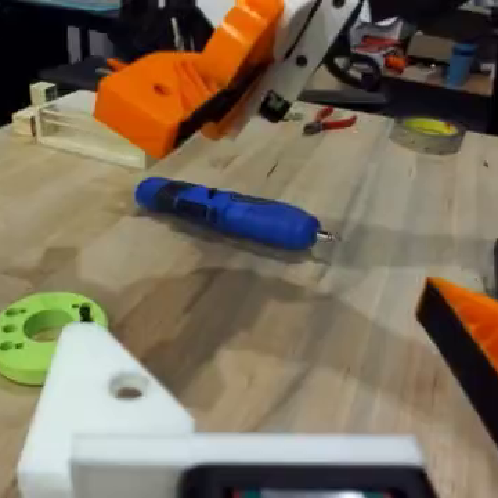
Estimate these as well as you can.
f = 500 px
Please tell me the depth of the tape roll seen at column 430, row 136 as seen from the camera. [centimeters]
76.1 centimeters
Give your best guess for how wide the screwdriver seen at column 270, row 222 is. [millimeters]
40 millimeters
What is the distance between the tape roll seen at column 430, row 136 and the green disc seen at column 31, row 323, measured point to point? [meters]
0.653 meters
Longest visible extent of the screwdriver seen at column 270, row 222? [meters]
0.222 meters
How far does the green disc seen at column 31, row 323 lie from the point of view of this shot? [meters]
0.392 meters
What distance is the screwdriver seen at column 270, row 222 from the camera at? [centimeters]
50.3 centimeters
